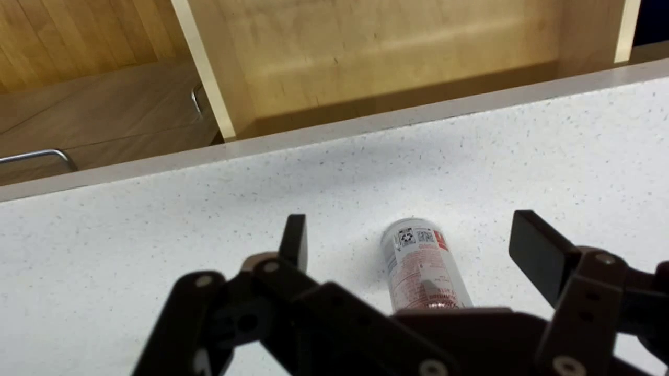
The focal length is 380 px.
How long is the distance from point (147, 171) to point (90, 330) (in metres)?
0.21

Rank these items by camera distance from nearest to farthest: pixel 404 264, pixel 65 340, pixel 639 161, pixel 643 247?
pixel 404 264 → pixel 639 161 → pixel 643 247 → pixel 65 340

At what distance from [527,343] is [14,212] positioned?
0.39m

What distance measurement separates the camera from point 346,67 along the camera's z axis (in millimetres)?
416

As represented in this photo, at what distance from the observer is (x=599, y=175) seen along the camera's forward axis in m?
0.32

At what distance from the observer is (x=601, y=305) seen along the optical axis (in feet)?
0.28

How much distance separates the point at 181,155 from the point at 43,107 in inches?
25.24

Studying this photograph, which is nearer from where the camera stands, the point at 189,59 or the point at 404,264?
the point at 404,264

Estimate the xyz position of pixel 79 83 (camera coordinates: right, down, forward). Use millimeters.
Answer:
(-627, -242, 924)

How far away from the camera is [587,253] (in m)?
0.12

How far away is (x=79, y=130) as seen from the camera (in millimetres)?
574

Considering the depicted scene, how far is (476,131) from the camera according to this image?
29.2 centimetres

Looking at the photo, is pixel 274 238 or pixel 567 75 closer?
pixel 274 238

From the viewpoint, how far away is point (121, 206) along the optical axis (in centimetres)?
31.9

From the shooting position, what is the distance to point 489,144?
29.8 cm

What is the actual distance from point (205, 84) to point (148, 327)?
25.7 centimetres

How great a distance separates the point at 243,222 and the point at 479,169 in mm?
203

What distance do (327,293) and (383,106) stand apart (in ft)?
1.21

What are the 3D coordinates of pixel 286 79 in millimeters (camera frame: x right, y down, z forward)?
(-57, -116, 421)

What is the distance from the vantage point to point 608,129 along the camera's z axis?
0.29 meters

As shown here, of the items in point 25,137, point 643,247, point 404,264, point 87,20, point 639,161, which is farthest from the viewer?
point 87,20

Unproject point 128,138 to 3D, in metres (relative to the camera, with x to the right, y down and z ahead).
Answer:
(-0.270, -0.059, 0.493)

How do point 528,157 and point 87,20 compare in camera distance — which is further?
point 87,20
